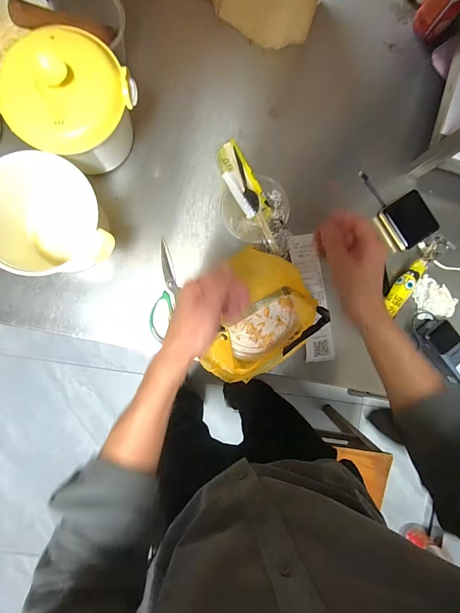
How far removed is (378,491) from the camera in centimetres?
90.9

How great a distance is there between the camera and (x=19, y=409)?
127.5 cm

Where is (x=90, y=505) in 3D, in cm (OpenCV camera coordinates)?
(-12.7, 18.1, 28.2)

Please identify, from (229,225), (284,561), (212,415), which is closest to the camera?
(284,561)

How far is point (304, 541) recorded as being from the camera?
277 mm

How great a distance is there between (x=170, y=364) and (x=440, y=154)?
562mm

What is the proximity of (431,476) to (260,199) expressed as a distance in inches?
17.76

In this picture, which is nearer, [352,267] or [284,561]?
[284,561]

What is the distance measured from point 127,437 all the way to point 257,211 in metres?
0.391

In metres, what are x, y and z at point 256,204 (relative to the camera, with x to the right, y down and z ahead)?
(0.045, -0.174, 0.527)

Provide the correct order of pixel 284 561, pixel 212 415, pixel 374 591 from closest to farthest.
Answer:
pixel 374 591, pixel 284 561, pixel 212 415

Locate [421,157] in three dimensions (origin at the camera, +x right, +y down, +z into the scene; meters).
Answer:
(0.345, -0.268, 0.559)

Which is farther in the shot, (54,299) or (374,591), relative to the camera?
(54,299)

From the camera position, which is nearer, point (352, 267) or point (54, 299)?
point (352, 267)

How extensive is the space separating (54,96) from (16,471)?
4.815ft

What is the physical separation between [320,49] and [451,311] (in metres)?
0.577

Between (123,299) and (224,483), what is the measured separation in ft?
1.161

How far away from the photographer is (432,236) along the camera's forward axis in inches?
22.89

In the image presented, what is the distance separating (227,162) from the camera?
52.3cm

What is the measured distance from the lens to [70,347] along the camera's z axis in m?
1.248

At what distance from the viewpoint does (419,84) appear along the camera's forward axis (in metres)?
0.621

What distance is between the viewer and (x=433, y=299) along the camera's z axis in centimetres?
57.7

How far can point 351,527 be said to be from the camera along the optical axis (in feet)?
0.927
